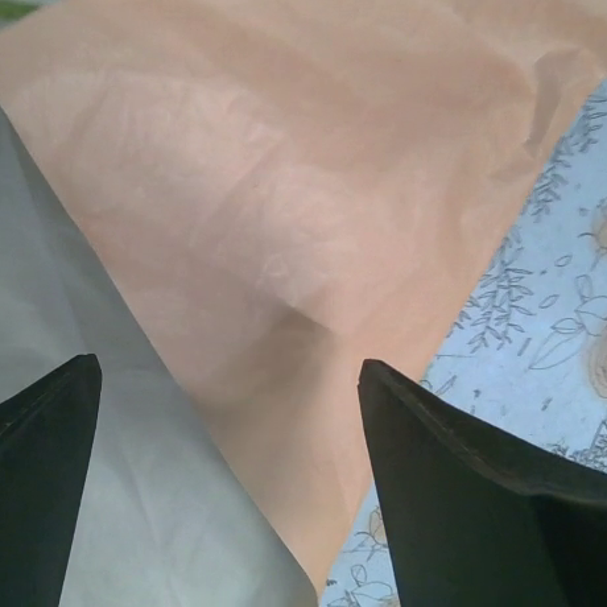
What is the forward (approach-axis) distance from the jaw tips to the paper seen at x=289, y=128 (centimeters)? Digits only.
6.2

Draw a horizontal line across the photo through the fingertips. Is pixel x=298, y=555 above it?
no

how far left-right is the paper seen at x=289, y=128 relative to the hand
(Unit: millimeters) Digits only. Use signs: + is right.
16

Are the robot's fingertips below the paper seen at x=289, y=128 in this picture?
yes

